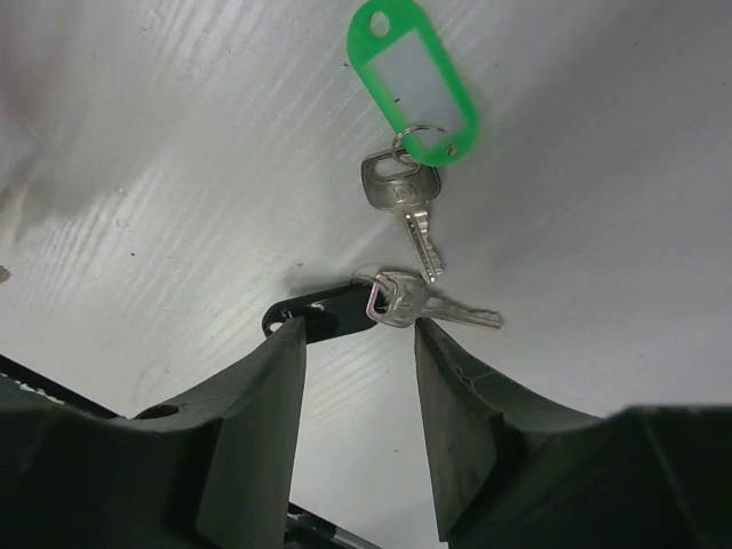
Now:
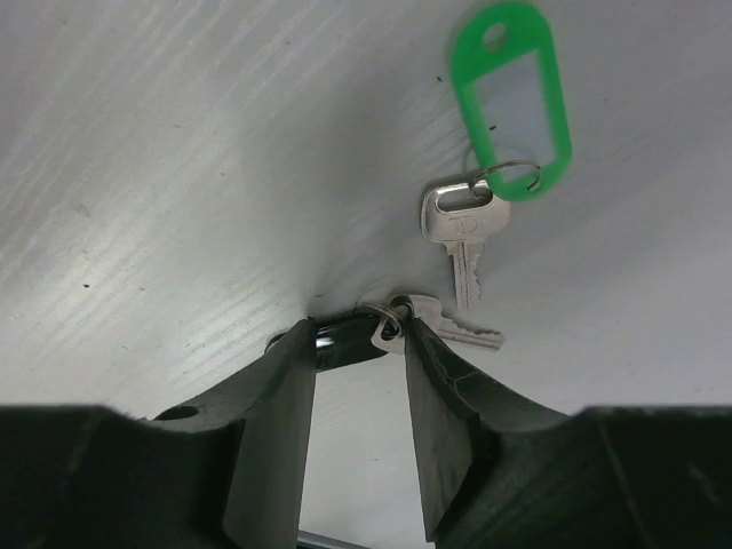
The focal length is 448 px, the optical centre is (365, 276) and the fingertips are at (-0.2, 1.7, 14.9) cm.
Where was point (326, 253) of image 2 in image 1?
[300, 225]
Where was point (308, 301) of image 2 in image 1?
[294, 270]
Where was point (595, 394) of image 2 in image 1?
[603, 379]
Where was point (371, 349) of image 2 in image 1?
[367, 320]
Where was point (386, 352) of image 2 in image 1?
[379, 322]
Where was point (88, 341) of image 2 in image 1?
[140, 302]
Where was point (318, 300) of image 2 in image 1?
[303, 269]
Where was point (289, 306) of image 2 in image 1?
[279, 274]
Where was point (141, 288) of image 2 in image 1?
[169, 257]
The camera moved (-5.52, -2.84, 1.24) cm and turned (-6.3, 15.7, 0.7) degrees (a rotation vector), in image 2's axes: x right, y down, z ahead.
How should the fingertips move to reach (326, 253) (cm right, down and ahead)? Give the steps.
Match in image 1: (300, 225)
Lens distortion: small
Corrected for the turn = (300, 225) rotated by (6.3, -15.7, -0.7) degrees = (162, 169)
Parallax in x = 162 − 326 = -164 px
Pixels from centre = 162 − 365 = -203 px
Depth = (focal length × move right − pixels from centre × move ahead) ÷ parallax = (448 × (-5.52) − (-203) × 1.24) ÷ (-164) = (-2472.96 − (-251.72)) ÷ (-164) = -2221.24 ÷ (-164) = 13.5 cm
Right of the camera = (x − centre x) × depth ÷ focal length = (326 − 365) × 13.5 ÷ 448 = -1.2 cm
Down from the camera = (y − centre y) × depth ÷ focal length = (253 − 276) × 13.5 ÷ 448 = -0.7 cm
Offset = (right, down, depth) − fingertips = (-1.2, -0.7, 13.5) − (-0.2, 1.7, 14.9) = (-1.0, -2.4, -1.4) cm
Would the fingertips close on that exact spot? no
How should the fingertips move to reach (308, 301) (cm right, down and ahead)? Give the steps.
Match in image 1: (294, 270)
Lens distortion: small
Corrected for the turn = (294, 270) rotated by (6.3, -15.7, -0.7) degrees = (157, 219)
Parallax in x = 157 − 308 = -151 px
Pixels from centre = 157 − 365 = -208 px
Depth = (focal length × move right − pixels from centre × move ahead) ÷ parallax = (448 × (-5.52) − (-208) × 1.24) ÷ (-151) = (-2472.96 − (-257.92)) ÷ (-151) = -2215.04 ÷ (-151) = 14.7 cm
Right of the camera = (x − centre x) × depth ÷ focal length = (308 − 365) × 14.7 ÷ 448 = -1.9 cm
Down from the camera = (y − centre y) × depth ÷ focal length = (301 − 276) × 14.7 ÷ 448 = 0.8 cm
Offset = (right, down, depth) − fingertips = (-1.9, 0.8, 14.7) − (-0.2, 1.7, 14.9) = (-1.7, -0.9, -0.2) cm
Would the fingertips close on that exact spot? yes
